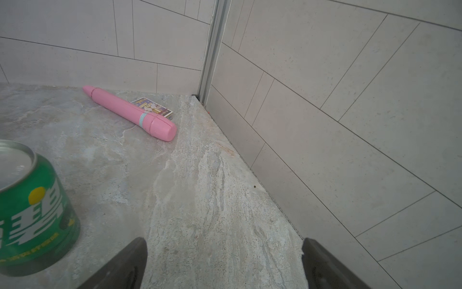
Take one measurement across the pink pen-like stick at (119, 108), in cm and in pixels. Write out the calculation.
Physical size ≈ 22.5 cm
Edge pixels: (87, 94), (175, 134)
Size in pixels = sqrt((175 - 87)^2 + (134 - 94)^2) = 97 px
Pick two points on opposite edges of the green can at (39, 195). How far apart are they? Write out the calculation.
Physical size ≈ 10.6 cm
Edge pixels: (39, 154), (39, 270)
Size in pixels = 270 - 154 = 116 px
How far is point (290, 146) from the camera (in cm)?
32.6
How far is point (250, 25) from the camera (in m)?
0.378
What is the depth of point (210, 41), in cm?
49.2
